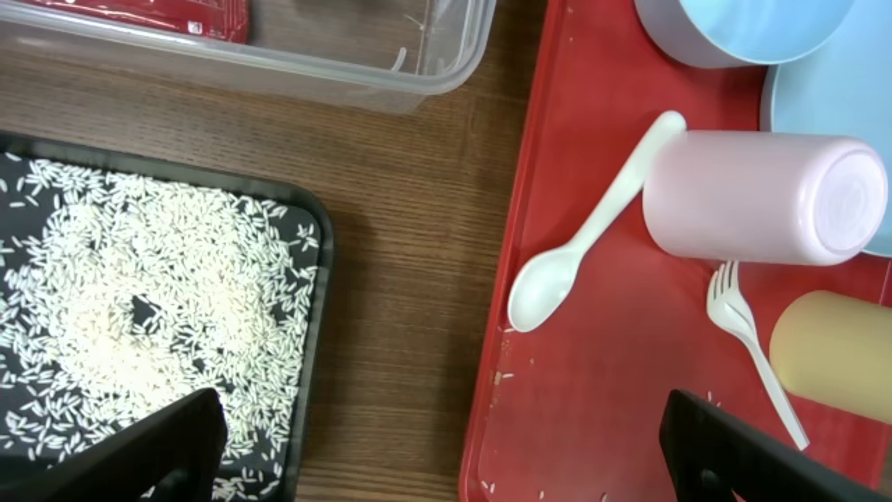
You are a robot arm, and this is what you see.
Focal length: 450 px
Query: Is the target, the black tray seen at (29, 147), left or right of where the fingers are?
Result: Should be left.
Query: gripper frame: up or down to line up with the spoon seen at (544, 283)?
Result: The gripper should go down.
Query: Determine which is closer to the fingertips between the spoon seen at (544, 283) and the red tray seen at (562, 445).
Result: The spoon, it's closer.
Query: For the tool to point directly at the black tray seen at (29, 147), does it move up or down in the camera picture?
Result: Up, in the camera frame.
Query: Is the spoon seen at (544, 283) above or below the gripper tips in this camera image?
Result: In the camera image, the spoon seen at (544, 283) is above the gripper tips.
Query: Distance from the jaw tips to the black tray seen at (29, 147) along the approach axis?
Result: Approx. 142 millimetres.
